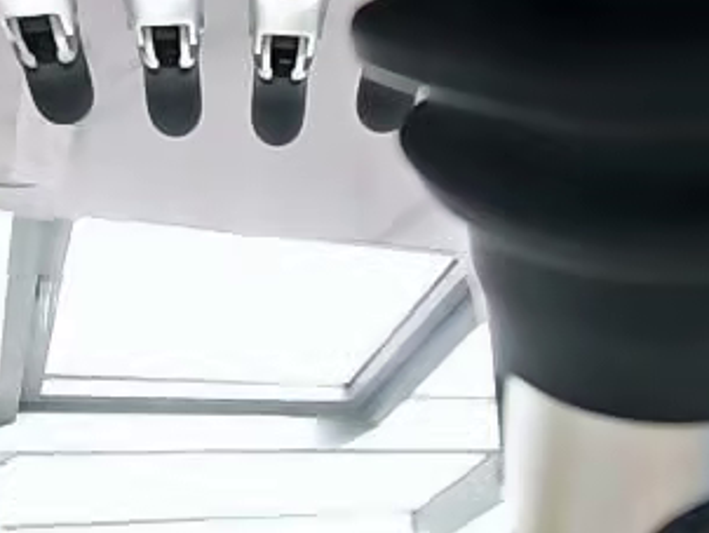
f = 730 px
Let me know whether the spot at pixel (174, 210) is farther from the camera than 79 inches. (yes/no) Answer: no
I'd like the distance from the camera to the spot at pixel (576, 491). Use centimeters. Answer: ~7 centimeters
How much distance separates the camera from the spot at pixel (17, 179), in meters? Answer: ~0.97 meters
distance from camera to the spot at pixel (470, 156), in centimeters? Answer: ~6 centimeters
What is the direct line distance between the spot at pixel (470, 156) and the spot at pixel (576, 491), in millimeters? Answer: ~35 millimeters
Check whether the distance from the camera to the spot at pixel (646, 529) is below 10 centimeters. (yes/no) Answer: yes
